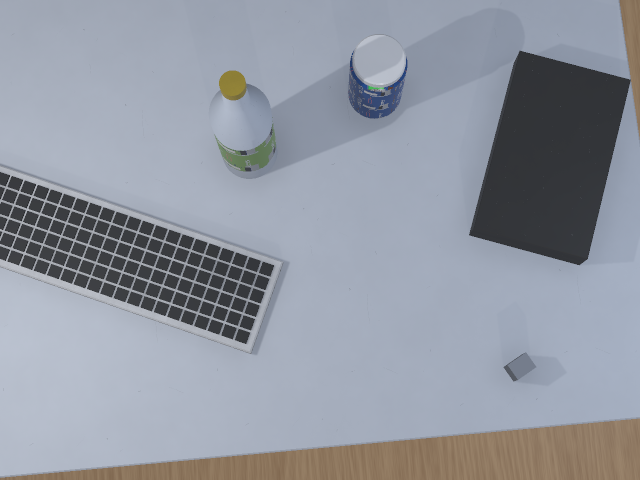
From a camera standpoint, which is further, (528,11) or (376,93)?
(528,11)

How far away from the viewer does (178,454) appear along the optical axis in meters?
1.513

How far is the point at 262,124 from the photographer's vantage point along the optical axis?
138.9 cm

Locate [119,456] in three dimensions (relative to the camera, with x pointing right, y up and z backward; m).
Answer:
(-0.263, -0.284, -1.513)

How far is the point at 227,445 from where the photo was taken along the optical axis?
4.969ft

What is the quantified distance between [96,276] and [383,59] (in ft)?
1.559

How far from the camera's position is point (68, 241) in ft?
5.077

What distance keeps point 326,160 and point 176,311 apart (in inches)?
11.41

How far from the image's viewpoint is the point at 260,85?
5.260ft

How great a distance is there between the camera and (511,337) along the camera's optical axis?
1538 mm

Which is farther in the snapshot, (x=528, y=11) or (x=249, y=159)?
(x=528, y=11)

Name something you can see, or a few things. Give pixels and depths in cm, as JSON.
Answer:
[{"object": "jar", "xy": [377, 76], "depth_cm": 145.1}, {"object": "keyboard", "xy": [134, 261], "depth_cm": 154.5}]

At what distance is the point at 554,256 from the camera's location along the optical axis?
5.065 feet

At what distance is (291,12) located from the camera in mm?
1622

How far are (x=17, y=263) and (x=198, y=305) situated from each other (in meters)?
0.249

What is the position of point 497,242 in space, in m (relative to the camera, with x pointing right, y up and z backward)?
(0.239, -0.003, -1.557)

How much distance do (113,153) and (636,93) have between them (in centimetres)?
116.3
